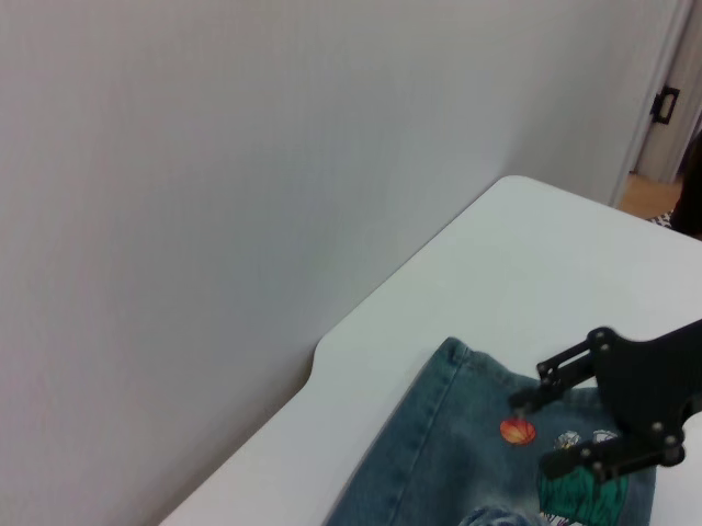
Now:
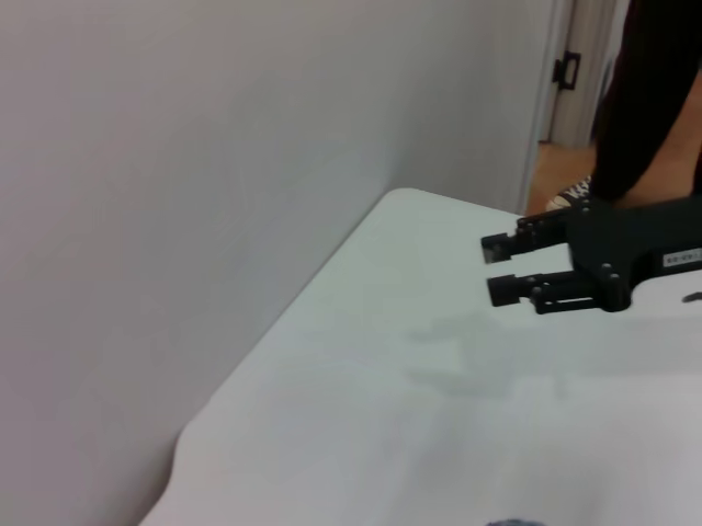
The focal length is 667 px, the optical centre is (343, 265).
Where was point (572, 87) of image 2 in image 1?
[666, 121]
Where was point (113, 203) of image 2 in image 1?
[320, 131]
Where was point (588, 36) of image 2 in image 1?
[689, 74]
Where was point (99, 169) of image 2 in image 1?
[318, 101]
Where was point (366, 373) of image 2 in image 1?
[477, 320]
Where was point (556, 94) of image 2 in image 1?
[649, 127]
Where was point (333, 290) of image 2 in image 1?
[449, 252]
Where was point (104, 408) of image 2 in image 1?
[278, 299]
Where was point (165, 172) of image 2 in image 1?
[356, 115]
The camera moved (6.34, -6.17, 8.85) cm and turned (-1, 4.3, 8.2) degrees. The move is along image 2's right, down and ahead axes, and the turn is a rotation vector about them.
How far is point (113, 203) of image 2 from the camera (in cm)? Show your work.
Match in image 1: (320, 131)
Lens distortion: small
With the camera's turn undone = (320, 131) rotated by (1, -4.3, -8.2) degrees = (250, 126)
Shift in x = 250 − 113 = 137 px
Pixels from centre = 250 − 343 = -93 px
Depth = (focal length × move right − pixels from centre × move ahead) ÷ shift = (667 × 6.34 − (-93) × 8.85) ÷ 137 = (4228.78 − (-823.05)) ÷ 137 = 5051.83 ÷ 137 = 36.9 cm
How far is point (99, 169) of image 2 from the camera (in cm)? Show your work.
Match in image 1: (318, 101)
Lens distortion: small
With the camera's turn undone = (318, 101) rotated by (1, -4.3, -8.2) degrees = (243, 96)
Shift in x = 243 − 99 = 144 px
Pixels from centre = 243 − 343 = -100 px
Depth = (focal length × move right − pixels from centre × move ahead) ÷ shift = (667 × 6.34 − (-100) × 8.85) ÷ 144 = (4228.78 − (-885)) ÷ 144 = 5113.78 ÷ 144 = 35.5 cm
